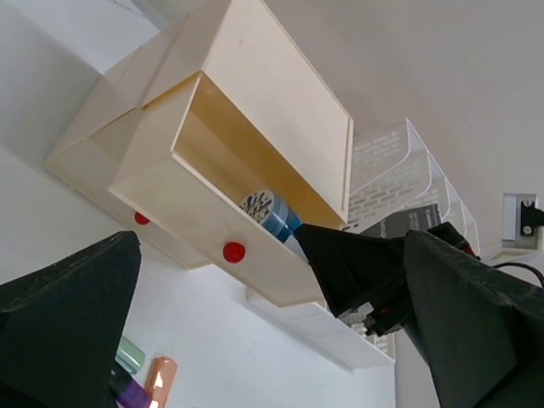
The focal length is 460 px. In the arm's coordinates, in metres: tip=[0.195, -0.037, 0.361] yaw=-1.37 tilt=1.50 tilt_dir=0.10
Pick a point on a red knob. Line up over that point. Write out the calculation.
Red knob: at (234, 250)
Going straight down, the gripper lands: left of the picture
Offset right in the picture ≈ 0.149 m
Offset up in the picture ≈ 0.094 m
Picture right, in the arm's axes = (cos(yaw), sin(yaw)) = (cos(-1.37), sin(-1.37)) = (0.199, -0.980)
Picture up, in the arm's axes = (-sin(yaw), cos(yaw)) = (0.980, 0.199)
Move = offset right × picture right + offset up × picture up = 0.149 × (0.199, -0.980) + 0.094 × (0.980, 0.199) = (0.122, -0.127) m
New position = tip + move = (0.195, -0.037) + (0.122, -0.127) = (0.317, -0.164) m
Length of the move = √(0.122² + (-0.127)²) = 0.176 m
Lined up before the move (within 0.02 m)? 0.176 ≥ 0.02, so no
